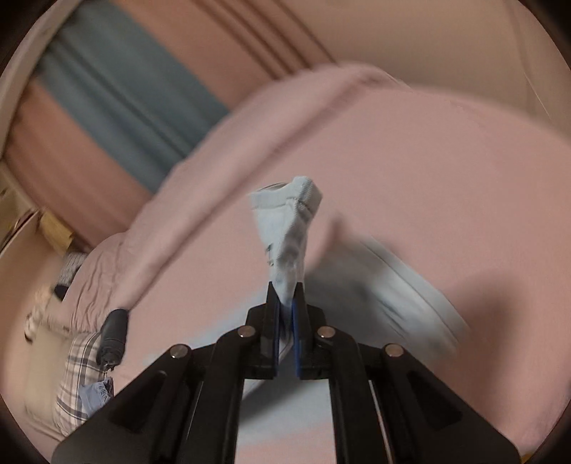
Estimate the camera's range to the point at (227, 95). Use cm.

approx. 101.3 cm

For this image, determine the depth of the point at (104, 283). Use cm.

approx. 75.6 cm

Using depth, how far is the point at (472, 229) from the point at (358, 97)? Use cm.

approx. 47.4 cm

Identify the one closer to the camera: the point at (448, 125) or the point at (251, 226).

the point at (448, 125)

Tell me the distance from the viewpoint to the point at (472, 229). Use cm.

approx. 15.6 cm

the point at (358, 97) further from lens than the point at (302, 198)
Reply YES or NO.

YES

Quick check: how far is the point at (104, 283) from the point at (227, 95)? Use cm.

approx. 117.1 cm

